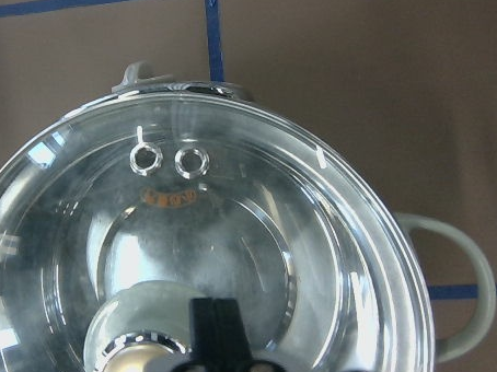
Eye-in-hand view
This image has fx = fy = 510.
- How far must the fingertips go to be at the lid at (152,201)?
A) 141 mm
B) 82 mm
- A
